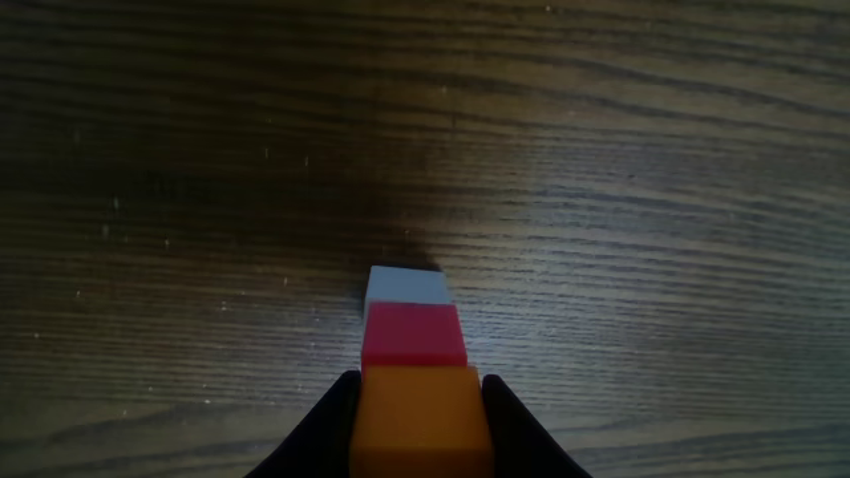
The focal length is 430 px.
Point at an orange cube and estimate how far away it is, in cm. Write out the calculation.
Pixel: (420, 437)
Endpoints: (355, 422), (486, 422)
Apparent span = 486 − 355 = 131 px
Actual span ≈ 2.5 cm
Distance from the camera = focal length × actual span ÷ apparent span = 430 × 2.5 ÷ 131 = 8.2 cm
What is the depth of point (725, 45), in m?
0.135
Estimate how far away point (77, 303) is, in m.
0.151
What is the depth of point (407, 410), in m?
0.084
